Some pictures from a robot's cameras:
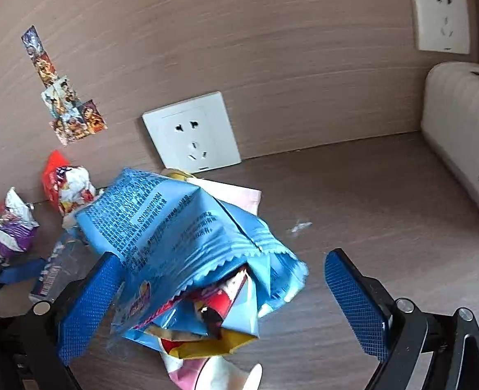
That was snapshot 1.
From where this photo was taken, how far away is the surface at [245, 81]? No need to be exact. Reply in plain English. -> The camera is 22 centimetres from the surface at [245, 81].
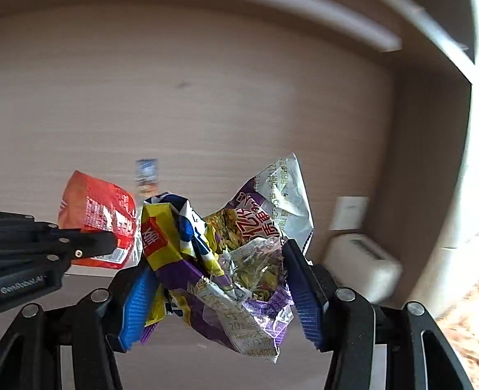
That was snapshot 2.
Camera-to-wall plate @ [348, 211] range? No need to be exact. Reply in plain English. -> Its depth is about 57 centimetres.
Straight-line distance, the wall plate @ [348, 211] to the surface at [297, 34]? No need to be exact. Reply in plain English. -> approx 41 centimetres
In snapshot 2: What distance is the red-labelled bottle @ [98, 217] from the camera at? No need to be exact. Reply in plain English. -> The depth is 17 centimetres.
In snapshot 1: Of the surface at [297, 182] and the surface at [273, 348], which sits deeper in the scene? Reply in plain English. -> The farther one is the surface at [297, 182].
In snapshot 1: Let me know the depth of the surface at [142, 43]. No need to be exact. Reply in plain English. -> 19 centimetres from the camera.
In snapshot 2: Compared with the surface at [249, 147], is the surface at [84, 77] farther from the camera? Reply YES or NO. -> NO
